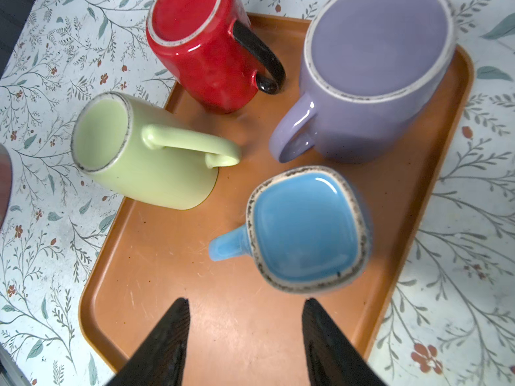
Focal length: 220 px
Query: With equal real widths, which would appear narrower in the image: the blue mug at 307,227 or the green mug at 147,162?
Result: the green mug
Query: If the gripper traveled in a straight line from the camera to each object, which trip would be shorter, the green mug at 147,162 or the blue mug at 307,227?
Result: the blue mug
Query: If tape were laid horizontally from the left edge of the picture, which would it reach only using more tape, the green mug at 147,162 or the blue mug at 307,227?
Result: the blue mug
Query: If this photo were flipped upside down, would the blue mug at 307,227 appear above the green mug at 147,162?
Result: yes
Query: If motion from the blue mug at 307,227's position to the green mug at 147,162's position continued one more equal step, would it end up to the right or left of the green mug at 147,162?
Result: left
